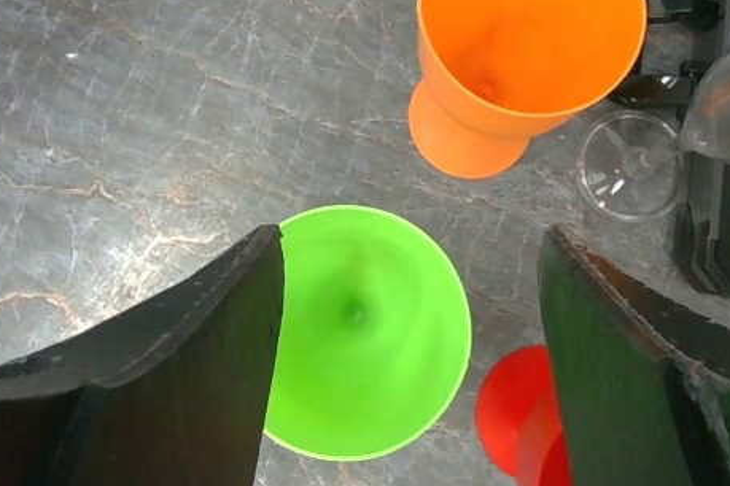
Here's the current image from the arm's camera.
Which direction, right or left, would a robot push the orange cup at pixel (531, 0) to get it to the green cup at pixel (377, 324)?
left
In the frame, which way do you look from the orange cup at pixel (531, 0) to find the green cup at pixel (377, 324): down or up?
down
